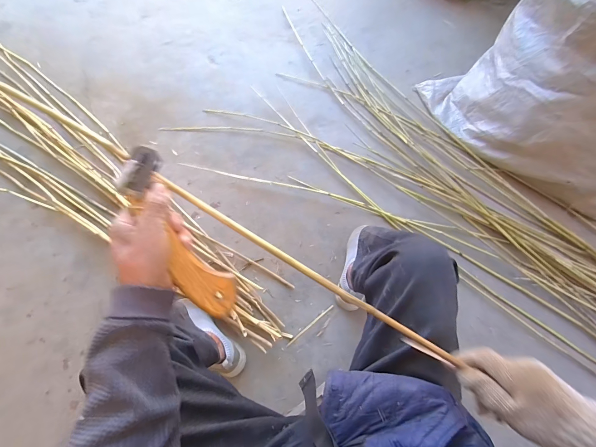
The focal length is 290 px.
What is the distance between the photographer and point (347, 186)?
41.44 inches

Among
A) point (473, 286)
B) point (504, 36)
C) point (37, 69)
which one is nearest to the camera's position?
point (473, 286)

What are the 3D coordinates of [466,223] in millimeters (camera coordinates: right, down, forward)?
(576, 1, 1004)

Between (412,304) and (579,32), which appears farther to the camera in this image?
(579,32)

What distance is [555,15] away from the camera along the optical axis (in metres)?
0.907

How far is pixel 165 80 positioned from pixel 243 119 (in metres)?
0.422

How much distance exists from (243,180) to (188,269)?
0.766 metres

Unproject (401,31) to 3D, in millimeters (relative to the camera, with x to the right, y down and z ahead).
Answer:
(489, -908, 1394)

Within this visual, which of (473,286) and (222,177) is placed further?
(222,177)

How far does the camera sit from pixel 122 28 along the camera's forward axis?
4.757 feet

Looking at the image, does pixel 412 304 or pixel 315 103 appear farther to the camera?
pixel 315 103

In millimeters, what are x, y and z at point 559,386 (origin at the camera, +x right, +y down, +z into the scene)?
(294, 184, 330)

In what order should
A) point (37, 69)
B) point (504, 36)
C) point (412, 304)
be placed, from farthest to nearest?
point (37, 69) > point (504, 36) > point (412, 304)

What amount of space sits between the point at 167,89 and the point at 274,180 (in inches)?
25.83

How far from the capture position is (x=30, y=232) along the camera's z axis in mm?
1011

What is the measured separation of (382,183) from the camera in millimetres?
1064

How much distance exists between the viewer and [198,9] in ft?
4.989

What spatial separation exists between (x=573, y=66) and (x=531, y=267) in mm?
620

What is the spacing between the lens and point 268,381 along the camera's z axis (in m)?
0.852

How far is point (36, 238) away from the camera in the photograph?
1005mm

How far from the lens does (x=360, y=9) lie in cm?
151.5

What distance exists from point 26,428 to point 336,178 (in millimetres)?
1183

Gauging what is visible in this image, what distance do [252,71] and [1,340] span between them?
52.11 inches
